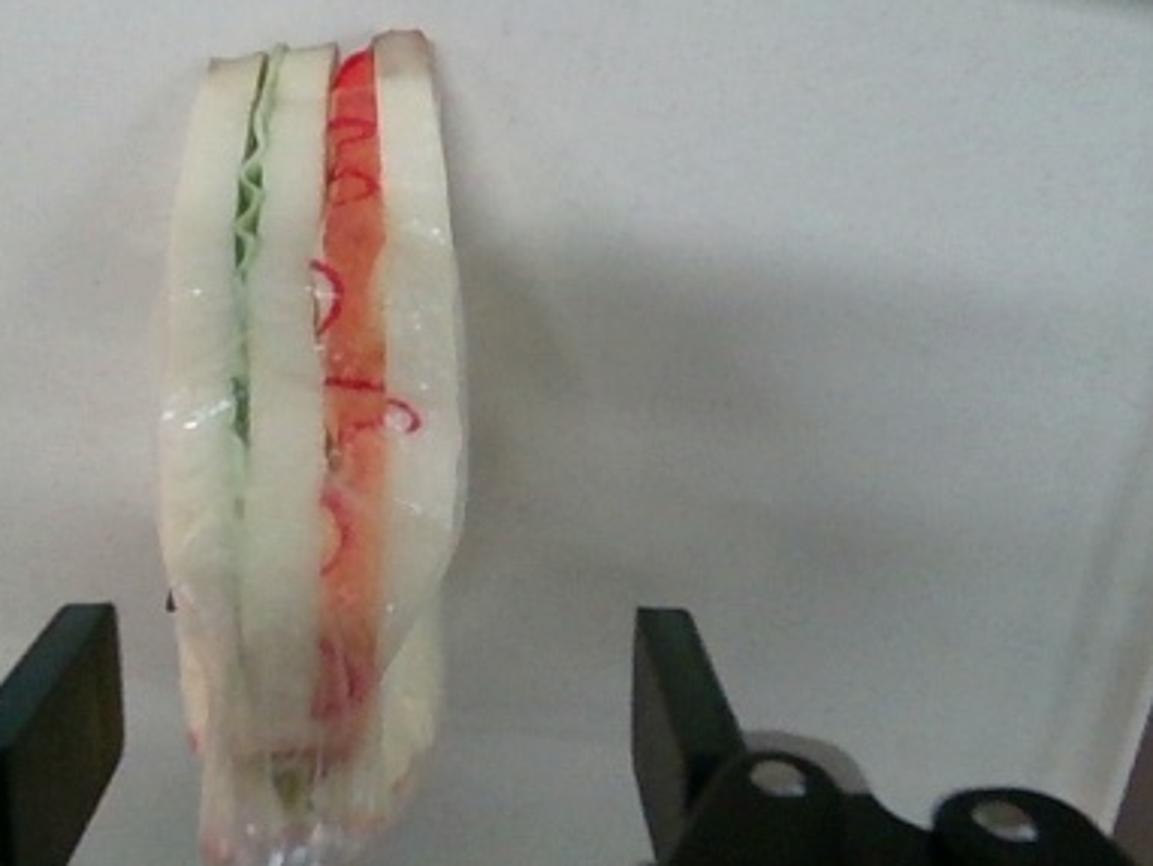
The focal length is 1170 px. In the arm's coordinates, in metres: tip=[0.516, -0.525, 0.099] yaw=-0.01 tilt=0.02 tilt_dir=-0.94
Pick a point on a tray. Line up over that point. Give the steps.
Tray: pixel (873, 233)
Going straight down, the gripper lands at: (389, 589)
Error right in the picture ≈ 0.101 m
Error up in the picture ≈ 0.043 m
Picture right, in the arm's axes = (cos(yaw), sin(yaw)) = (cos(-0.01), sin(-0.01)) = (1.000, -0.010)
Picture up, in the arm's axes = (-sin(yaw), cos(yaw)) = (0.010, 1.000)
Move = error right * picture right + error up * picture up = 0.101 * (1.000, -0.010) + 0.043 * (0.010, 1.000) = (0.101, 0.042) m
Goal = tip + move = (0.516, -0.525) + (0.101, 0.042) = (0.617, -0.483) m
Distance to move = sqrt(0.101^2 + 0.042^2) = 0.109 m
Lined up already (within 0.02 m)? 0.109 >= 0.02, so no
